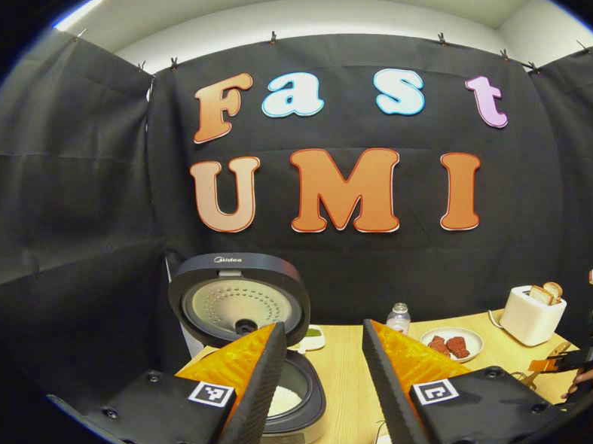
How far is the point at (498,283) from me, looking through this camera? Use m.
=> roughly 0.667 metres
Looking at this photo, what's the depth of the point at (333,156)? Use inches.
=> roughly 30.4 inches
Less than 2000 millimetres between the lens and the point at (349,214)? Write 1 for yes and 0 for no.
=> 1
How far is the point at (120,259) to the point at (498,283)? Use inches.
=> roughly 58.9 inches
